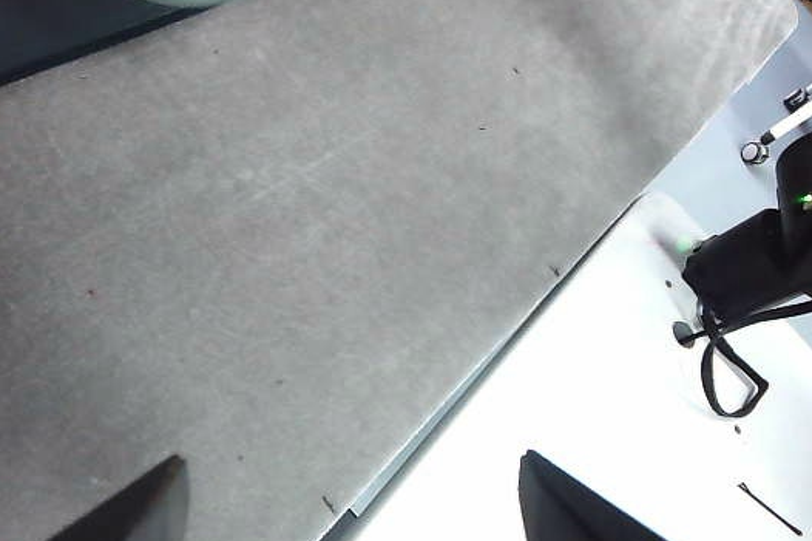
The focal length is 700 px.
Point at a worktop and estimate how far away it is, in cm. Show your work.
Position in the image: (283, 241)
Edge pixels: (79, 60), (427, 416)
Size in the image = sqrt((427 - 79)^2 + (416 - 60)^2) = 498 px
True size: about 24.7 cm
Distance from the camera = focal length * true size / size in the image = 700 * 24.7 / 498 = 34.7 cm
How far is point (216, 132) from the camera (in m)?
0.367
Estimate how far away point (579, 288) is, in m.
0.445
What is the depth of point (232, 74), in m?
0.387
